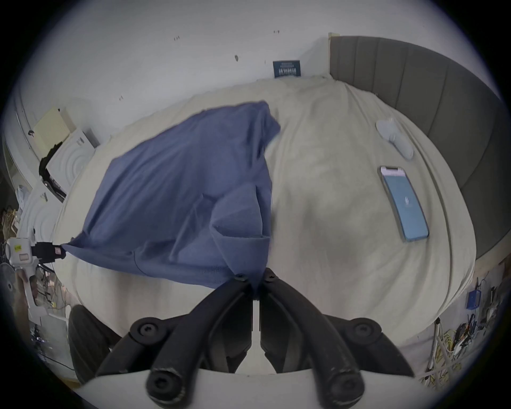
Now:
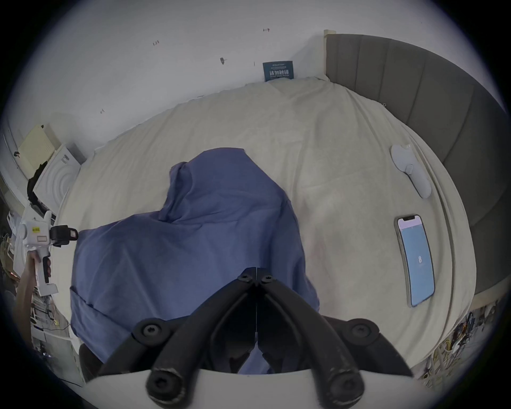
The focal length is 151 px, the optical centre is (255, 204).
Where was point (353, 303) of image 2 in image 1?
[344, 222]
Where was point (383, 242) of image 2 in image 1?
[367, 180]
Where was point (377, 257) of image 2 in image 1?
[363, 190]
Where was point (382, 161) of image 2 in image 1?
[367, 130]
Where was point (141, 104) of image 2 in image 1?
[159, 94]
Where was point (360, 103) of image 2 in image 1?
[354, 93]
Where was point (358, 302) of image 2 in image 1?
[348, 222]
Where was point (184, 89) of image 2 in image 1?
[200, 82]
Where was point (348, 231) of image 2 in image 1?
[334, 169]
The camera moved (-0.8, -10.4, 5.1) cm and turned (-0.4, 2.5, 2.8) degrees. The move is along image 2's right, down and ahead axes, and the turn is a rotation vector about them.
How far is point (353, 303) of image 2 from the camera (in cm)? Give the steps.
Match in image 1: (344, 222)
Lens distortion: too large to triangulate
Estimated depth ≈ 13.3 cm
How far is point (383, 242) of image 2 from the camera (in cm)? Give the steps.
Match in image 1: (367, 180)
Lens distortion: too large to triangulate
Estimated depth ≈ 16.0 cm
